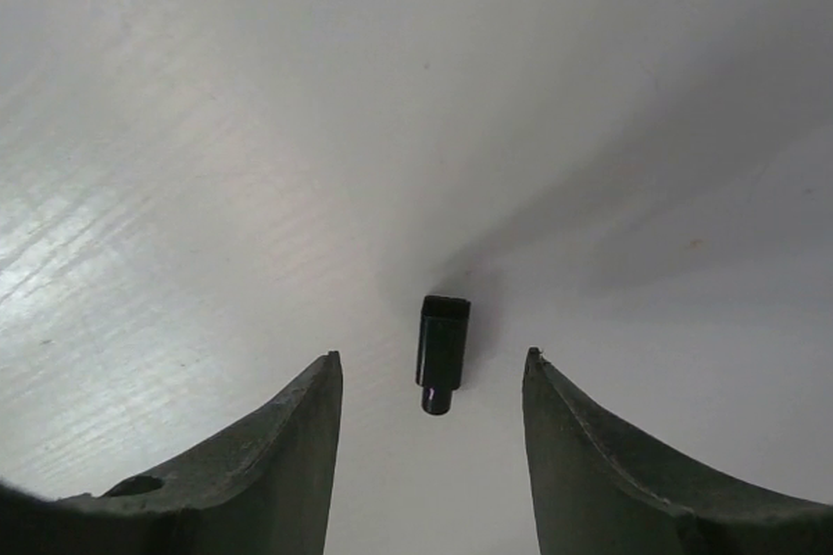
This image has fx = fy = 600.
Question: What's the depth of the black cap in this frame?
Options: 162 millimeters | 279 millimeters | 94 millimeters | 55 millimeters
Answer: 162 millimeters

Question: In the real world, how wide is the black cap?
Options: 26 millimeters | 13 millimeters
Answer: 13 millimeters

Question: How long is the black cap, as best you can tell?
Options: 111 millimeters | 19 millimeters | 35 millimeters | 62 millimeters
Answer: 35 millimeters

